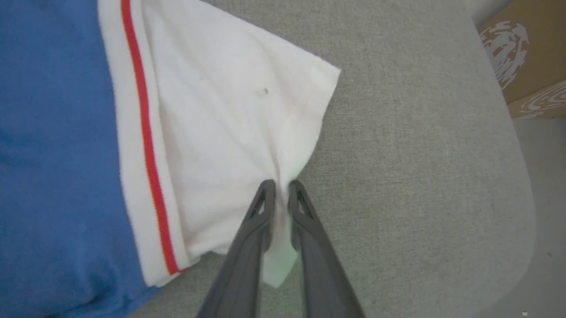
(1) Along the viewing direction, how far away is the surface at [98, 106]? (in centimetres)
Solution: 10.1 centimetres
(2) In this photo, does the surface at [58, 34] lie less than 5 centimetres from the point the shot was taken from? Reply YES or NO.
Solution: NO
(3) Please tell me the depth of the surface at [105, 304] as seen from the camera. (in centimetres)
Solution: 9.3 centimetres
